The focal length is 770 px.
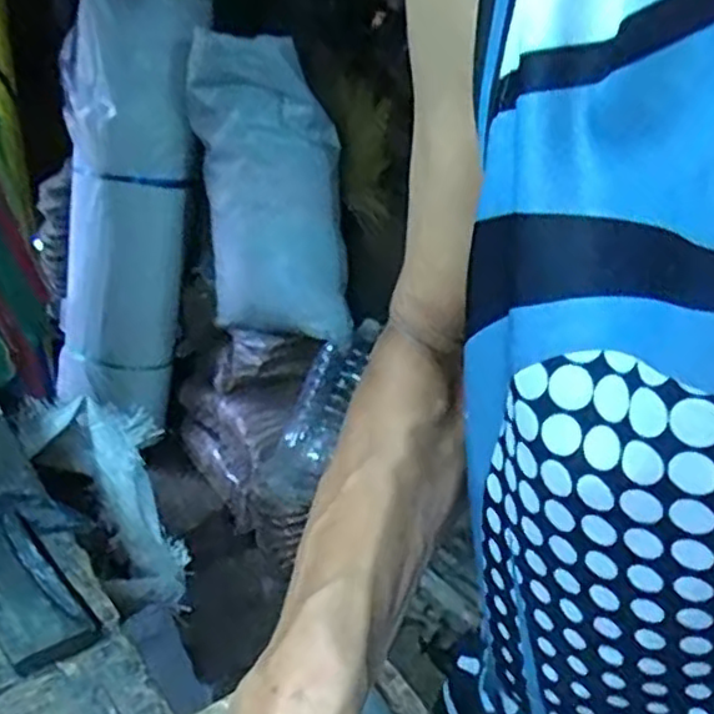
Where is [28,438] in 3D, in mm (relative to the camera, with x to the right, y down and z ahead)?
(-395, 98, 921)

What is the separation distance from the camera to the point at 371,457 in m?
0.363

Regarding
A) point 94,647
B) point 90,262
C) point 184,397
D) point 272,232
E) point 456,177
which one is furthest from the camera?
point 184,397

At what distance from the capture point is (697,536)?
22.0 centimetres

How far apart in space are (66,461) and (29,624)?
551mm

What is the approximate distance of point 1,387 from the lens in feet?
2.890

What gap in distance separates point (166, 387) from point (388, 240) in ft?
2.426

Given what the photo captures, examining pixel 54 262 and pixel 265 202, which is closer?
pixel 265 202

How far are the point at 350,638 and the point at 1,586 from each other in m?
0.321

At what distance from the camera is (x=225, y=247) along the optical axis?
1.738 meters

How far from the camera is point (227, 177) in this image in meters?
1.781

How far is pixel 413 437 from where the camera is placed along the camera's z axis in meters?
0.369

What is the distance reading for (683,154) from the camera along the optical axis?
0.200 meters

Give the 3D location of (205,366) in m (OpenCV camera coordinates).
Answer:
(-0.424, 0.027, 2.149)

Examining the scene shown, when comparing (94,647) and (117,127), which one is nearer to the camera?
(94,647)

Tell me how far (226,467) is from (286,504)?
363 mm

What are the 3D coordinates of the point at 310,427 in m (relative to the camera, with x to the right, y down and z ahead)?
(-0.102, 0.154, 1.670)

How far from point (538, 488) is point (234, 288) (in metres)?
1.613

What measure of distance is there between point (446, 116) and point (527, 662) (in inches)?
9.00

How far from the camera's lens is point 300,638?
0.991ft

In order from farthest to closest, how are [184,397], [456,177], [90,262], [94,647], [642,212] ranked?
[184,397] → [90,262] → [94,647] → [456,177] → [642,212]

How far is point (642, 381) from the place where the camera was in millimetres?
217

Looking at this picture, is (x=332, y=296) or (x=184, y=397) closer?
(x=332, y=296)
